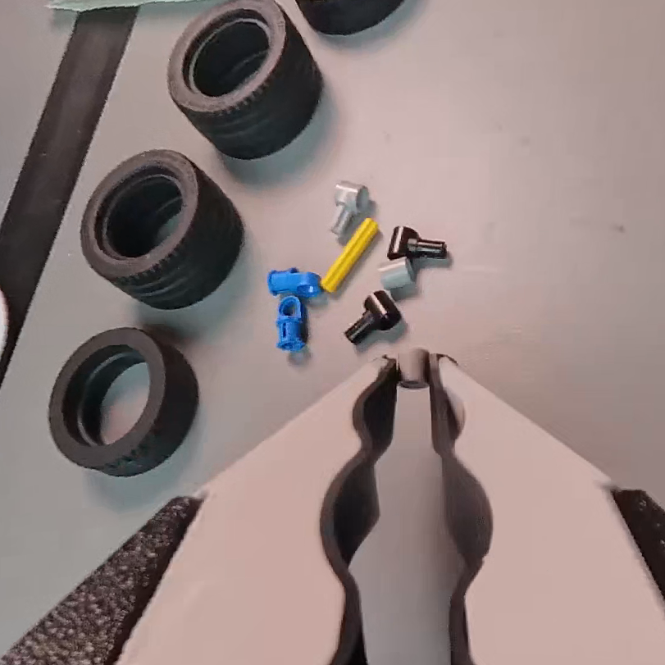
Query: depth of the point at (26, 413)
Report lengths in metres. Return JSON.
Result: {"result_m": 0.234}
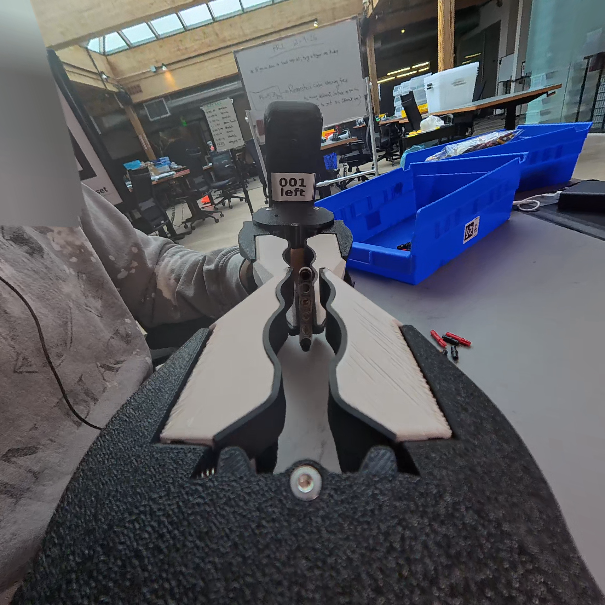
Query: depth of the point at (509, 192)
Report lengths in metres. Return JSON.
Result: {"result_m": 0.442}
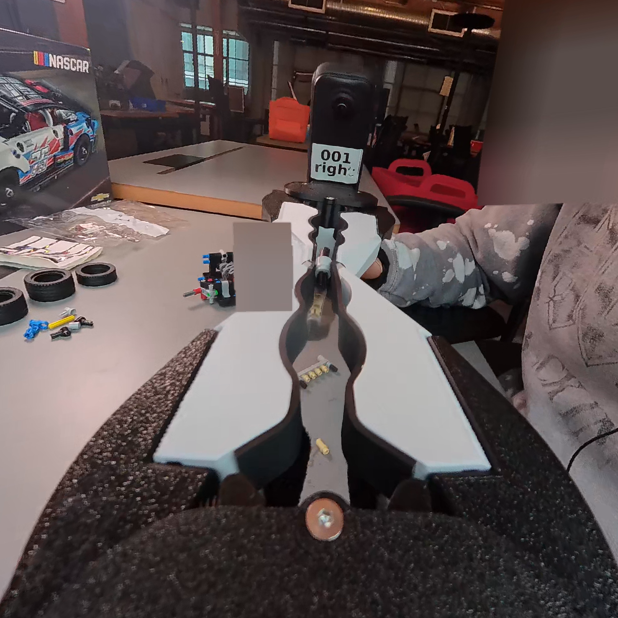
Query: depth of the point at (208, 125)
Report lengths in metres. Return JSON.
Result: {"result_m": 4.302}
